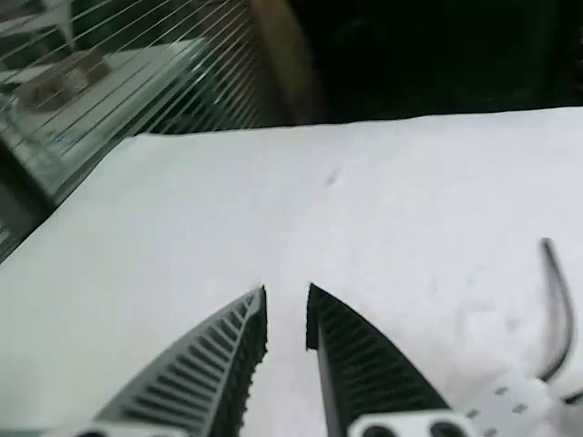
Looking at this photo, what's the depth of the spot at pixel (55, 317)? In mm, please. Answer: 382
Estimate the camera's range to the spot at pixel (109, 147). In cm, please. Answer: 67
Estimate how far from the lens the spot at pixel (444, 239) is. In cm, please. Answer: 34
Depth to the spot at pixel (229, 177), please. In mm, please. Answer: 495
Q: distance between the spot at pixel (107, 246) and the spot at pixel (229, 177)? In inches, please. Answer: 6
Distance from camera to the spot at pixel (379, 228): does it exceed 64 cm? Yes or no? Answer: No.
